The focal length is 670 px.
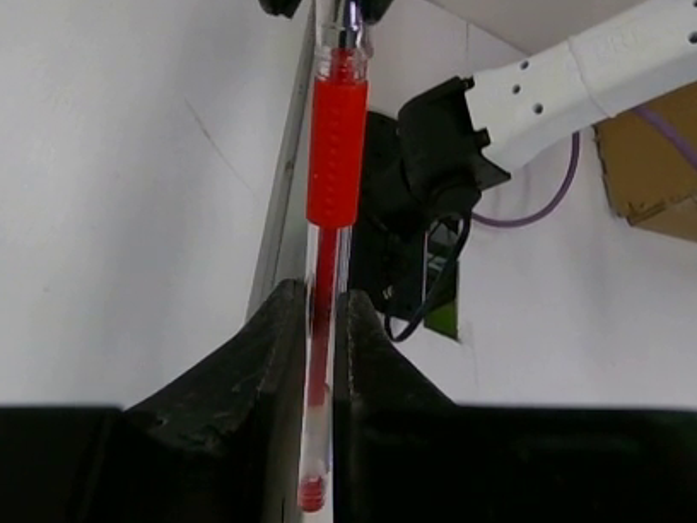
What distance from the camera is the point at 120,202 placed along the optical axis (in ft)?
1.595

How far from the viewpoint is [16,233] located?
0.441 meters

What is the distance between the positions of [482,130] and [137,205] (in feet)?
0.838

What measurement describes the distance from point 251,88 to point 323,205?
48.8 centimetres

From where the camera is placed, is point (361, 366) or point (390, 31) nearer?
point (361, 366)

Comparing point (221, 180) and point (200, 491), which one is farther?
point (221, 180)

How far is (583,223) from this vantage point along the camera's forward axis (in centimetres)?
74.1

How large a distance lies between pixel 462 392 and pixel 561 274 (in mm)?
196

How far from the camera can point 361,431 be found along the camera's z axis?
0.114ft

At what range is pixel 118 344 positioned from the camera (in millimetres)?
448

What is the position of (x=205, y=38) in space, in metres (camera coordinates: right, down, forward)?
(-0.126, -0.197, 0.582)

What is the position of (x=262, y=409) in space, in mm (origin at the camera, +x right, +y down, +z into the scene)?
(-10, 17, 80)

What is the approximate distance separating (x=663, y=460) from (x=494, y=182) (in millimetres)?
475

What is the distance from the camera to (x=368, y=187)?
0.584 meters

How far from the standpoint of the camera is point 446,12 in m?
0.755

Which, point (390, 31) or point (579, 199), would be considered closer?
point (390, 31)

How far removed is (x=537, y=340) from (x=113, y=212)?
397 mm

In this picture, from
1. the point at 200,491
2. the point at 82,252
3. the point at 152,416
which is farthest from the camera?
the point at 82,252

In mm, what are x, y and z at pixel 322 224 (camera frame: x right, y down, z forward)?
(-5, -7, 129)

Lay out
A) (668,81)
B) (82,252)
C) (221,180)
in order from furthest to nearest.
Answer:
1. (221,180)
2. (82,252)
3. (668,81)

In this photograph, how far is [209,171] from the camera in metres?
0.533

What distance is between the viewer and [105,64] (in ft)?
1.712

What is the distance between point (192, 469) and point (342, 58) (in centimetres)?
8.0
